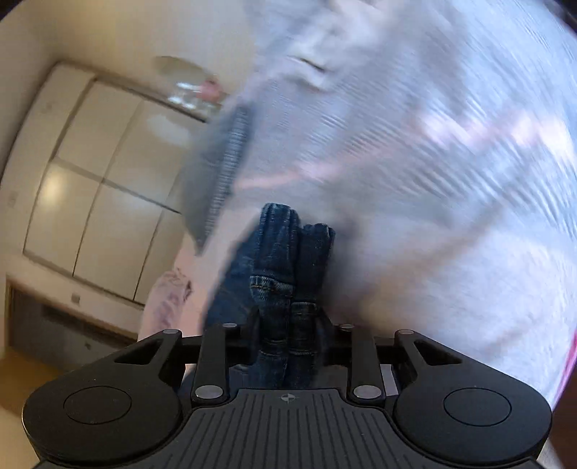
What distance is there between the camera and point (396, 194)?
0.485 feet

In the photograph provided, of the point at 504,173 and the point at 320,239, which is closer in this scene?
the point at 504,173

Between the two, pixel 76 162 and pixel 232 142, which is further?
pixel 76 162

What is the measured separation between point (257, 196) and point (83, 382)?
1.447ft

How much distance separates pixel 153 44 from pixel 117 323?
2.013 metres

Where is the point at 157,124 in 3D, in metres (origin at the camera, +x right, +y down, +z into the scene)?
(-0.972, -0.979, 1.738)

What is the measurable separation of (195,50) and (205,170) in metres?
1.021

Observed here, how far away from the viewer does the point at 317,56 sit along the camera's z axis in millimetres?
286

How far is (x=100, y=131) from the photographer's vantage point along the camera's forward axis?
159.2 centimetres

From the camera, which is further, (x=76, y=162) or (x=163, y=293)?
(x=76, y=162)

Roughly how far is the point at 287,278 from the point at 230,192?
1.798 ft

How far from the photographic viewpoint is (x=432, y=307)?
105mm

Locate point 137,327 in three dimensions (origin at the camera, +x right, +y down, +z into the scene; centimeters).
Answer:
(-116.0, 60.6, 184.6)

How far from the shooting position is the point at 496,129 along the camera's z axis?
9.0 cm

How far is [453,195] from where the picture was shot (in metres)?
0.110

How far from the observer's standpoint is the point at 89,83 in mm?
1458

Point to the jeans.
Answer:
[285,260]

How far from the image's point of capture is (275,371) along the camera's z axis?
12.5cm

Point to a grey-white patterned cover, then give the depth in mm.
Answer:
(432, 180), 123 mm
